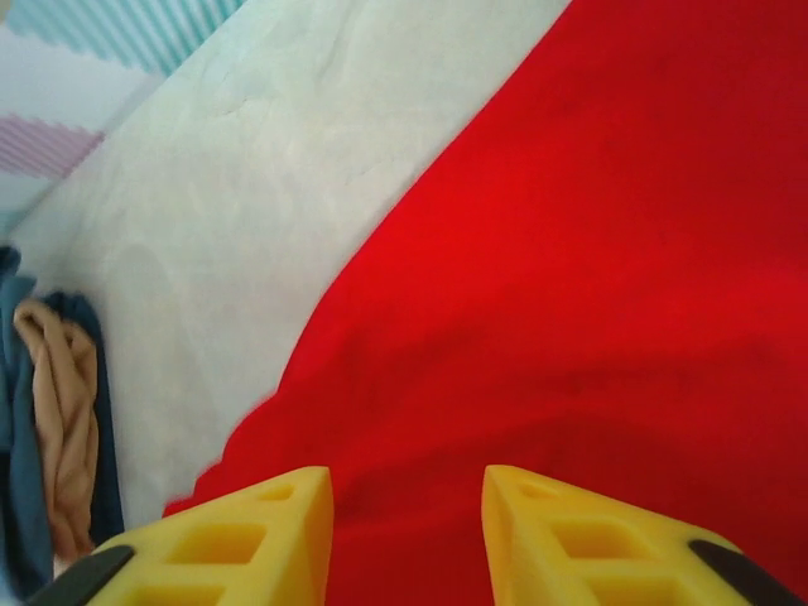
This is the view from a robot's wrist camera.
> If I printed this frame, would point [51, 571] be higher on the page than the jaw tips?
no
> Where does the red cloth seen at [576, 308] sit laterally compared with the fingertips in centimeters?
right by 5.2
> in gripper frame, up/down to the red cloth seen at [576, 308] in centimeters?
up by 0.6
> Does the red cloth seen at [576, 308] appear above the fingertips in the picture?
yes
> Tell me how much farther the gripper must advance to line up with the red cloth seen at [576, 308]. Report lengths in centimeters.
6.5
